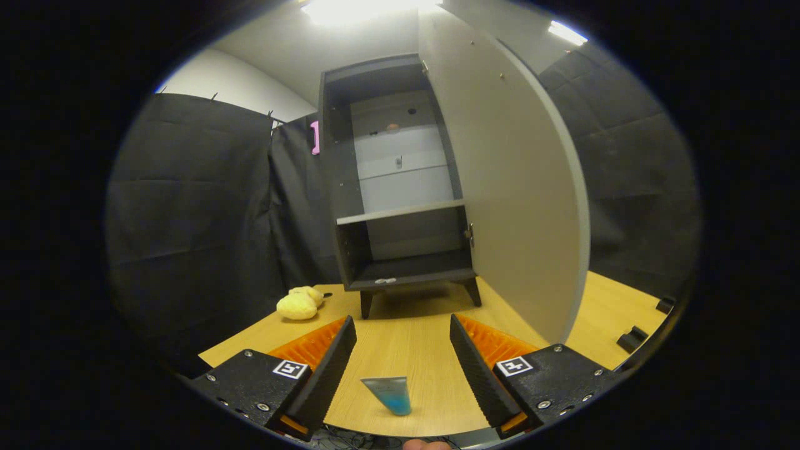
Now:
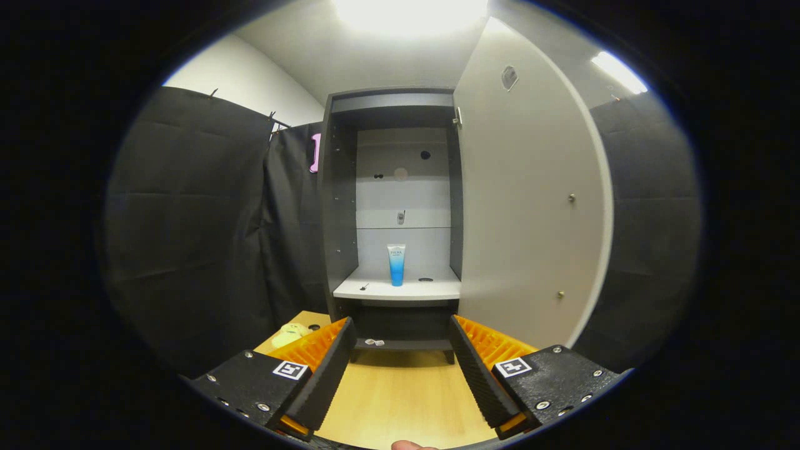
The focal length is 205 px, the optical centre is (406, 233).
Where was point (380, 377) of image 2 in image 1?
[397, 325]
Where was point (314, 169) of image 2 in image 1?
[315, 151]
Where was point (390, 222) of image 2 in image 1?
[390, 168]
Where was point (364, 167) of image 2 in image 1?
[360, 128]
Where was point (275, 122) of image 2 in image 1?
[274, 120]
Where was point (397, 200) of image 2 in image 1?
[393, 149]
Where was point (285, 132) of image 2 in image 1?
[285, 126]
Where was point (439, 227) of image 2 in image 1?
[435, 166]
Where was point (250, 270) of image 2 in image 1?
[263, 249]
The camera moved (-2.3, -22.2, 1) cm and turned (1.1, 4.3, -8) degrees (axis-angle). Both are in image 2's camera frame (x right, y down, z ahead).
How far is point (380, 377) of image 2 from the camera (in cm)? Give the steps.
Match in image 1: (397, 325)
Lens distortion: too large to triangulate
Depth ≈ 47.4 cm
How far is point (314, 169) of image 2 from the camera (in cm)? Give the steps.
Match in image 1: (315, 151)
Lens distortion: too large to triangulate
Depth ≈ 106.2 cm
